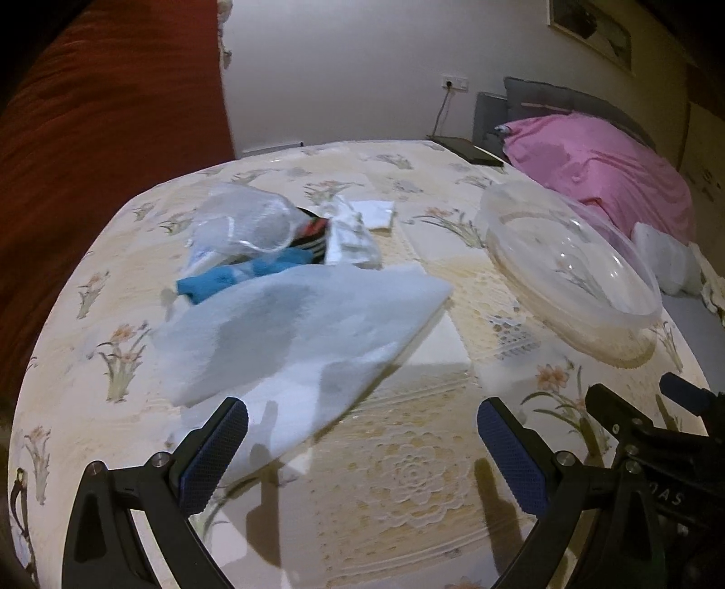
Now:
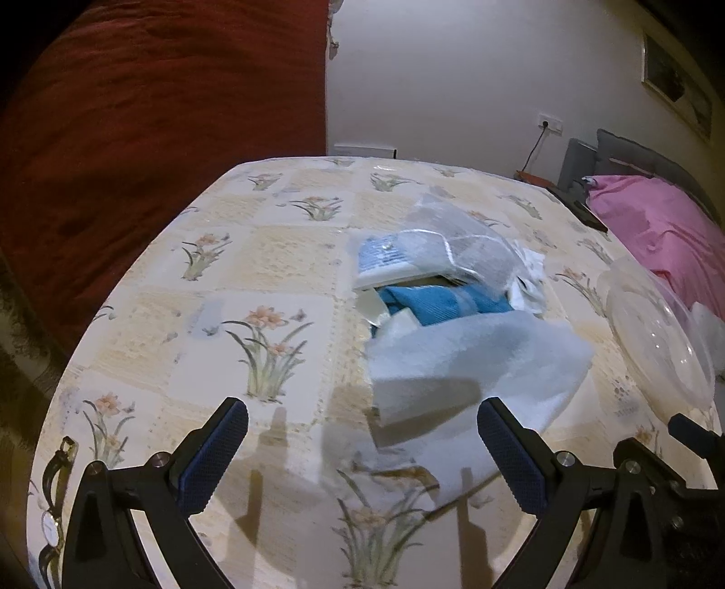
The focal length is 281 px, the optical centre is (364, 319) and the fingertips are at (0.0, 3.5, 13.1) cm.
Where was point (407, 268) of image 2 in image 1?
[212, 257]
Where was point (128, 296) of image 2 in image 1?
[45, 344]
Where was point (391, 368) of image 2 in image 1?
[169, 352]
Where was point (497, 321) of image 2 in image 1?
[265, 284]
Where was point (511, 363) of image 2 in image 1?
[299, 323]
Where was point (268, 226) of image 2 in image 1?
[136, 253]
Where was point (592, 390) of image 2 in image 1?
[452, 333]
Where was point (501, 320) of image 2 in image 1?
[271, 281]
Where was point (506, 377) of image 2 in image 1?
[297, 340]
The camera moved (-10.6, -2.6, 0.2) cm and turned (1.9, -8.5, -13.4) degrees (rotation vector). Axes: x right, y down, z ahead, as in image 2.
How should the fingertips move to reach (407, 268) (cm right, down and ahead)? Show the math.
Match in image 1: (212, 257)
Lens distortion: too large to triangulate
Depth by eye ≈ 20.5 cm
Right of the camera = (x - centre x) * depth / focal length = (407 - 364) * 20.5 / 281 = 3.1 cm
Down from the camera = (y - centre y) * depth / focal length = (268 - 319) * 20.5 / 281 = -3.7 cm
Offset = (right, down, depth) - fingertips = (3.1, -3.7, 20.5) - (0.0, 3.5, 13.1) = (3.1, -7.2, 7.4) cm
Between the fingers? no
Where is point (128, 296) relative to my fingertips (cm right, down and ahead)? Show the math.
Match in image 1: (45, 344)
Lens distortion: too large to triangulate
Depth by eye ≈ 21.1 cm
Right of the camera ≈ -24.3 cm
Down from the camera ≈ -2.4 cm
Offset = (right, down, depth) - fingertips = (-24.3, -2.4, 21.1) - (0.0, 3.5, 13.1) = (-24.3, -5.9, 8.0) cm
Between the fingers? no
